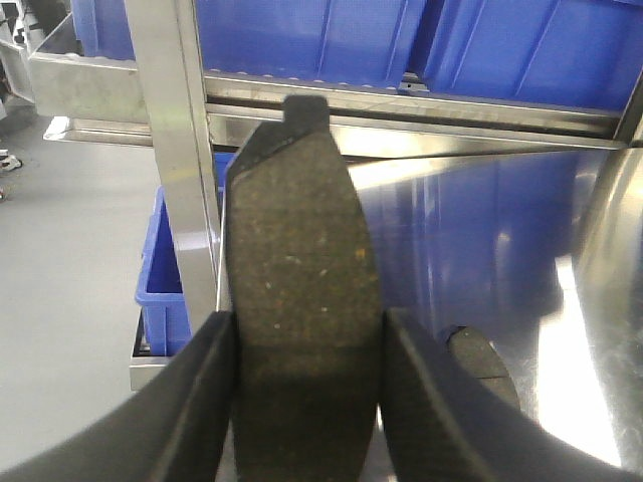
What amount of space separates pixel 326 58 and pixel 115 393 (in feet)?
3.38

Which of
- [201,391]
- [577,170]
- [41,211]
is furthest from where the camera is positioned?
[41,211]

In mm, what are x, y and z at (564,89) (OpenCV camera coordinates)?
(368, -188, 714)

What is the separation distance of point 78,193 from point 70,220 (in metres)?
0.19

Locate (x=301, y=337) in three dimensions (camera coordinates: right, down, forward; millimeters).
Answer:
(-1, 25, 105)

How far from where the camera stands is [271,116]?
0.60 metres

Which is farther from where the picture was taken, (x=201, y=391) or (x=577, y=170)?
(x=577, y=170)

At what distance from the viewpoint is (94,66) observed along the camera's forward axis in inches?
21.95

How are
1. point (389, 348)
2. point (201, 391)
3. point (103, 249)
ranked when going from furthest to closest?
point (103, 249) → point (389, 348) → point (201, 391)

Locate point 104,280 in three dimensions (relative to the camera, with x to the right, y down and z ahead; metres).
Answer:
(-0.663, 0.198, 1.617)

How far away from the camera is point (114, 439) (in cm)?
6.7

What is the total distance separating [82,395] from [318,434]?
135.5 centimetres

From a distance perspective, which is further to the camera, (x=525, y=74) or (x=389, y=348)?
(x=525, y=74)

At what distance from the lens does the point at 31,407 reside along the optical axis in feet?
4.08

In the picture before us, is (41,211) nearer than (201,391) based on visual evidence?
No

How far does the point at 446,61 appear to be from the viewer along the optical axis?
0.67 metres

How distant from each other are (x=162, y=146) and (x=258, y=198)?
49.9 cm

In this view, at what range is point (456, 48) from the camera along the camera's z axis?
0.66 meters

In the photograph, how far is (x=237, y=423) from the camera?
0.11 meters

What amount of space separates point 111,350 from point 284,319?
4.707 feet

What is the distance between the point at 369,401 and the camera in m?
0.11

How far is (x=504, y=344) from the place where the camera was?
1.272 ft

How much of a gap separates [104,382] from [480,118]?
113.8 centimetres
